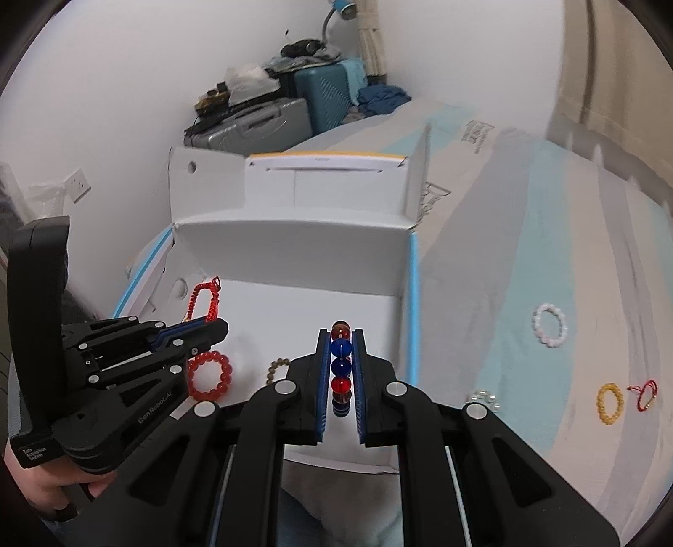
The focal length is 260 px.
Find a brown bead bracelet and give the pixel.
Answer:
(278,368)

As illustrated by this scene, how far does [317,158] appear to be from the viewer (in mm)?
479

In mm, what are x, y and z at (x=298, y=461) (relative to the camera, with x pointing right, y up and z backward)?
(-30, -123, -136)

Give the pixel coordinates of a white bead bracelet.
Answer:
[549,325]

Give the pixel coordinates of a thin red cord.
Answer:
(644, 389)

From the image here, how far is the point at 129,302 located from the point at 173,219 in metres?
0.141

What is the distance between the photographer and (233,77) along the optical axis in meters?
0.644

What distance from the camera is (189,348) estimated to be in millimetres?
140

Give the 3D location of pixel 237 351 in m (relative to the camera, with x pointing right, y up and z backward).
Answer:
(-0.141, -0.103, -0.315)

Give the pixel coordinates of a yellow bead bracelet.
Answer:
(609,404)

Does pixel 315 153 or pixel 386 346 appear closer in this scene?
pixel 386 346

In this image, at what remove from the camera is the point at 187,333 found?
147mm

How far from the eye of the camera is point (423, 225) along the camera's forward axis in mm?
459

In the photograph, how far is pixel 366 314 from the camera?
34.1 centimetres

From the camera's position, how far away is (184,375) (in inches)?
4.42

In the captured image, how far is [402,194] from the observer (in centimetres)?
47.5

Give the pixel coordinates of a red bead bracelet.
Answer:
(209, 375)

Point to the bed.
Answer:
[568,253]

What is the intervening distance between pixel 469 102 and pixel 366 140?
1.996 ft

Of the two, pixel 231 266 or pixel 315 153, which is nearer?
pixel 231 266

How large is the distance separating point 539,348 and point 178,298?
534 millimetres

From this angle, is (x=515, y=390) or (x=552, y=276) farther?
(x=552, y=276)

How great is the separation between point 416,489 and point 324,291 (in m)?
0.335
